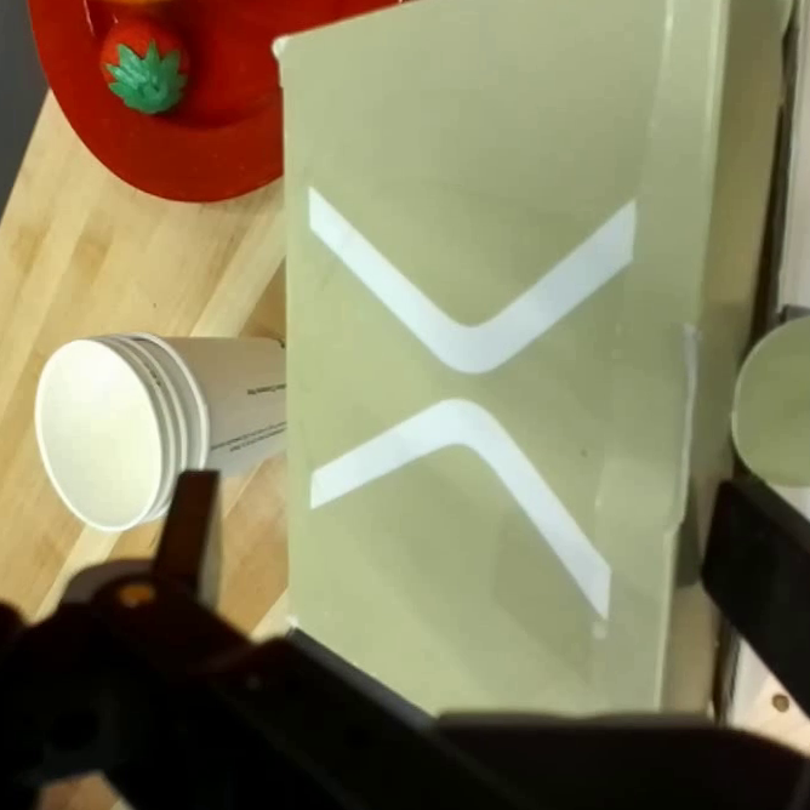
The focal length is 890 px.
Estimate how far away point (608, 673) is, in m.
0.180
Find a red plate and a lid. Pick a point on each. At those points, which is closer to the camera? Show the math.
Red plate: pixel (199, 153), depth ≈ 43.2 cm
Lid: pixel (532, 157), depth ≈ 17.5 cm
Compare the depths: 17.5 < 43.2
Closer: lid
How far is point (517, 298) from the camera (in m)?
0.181
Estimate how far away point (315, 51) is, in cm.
20.8
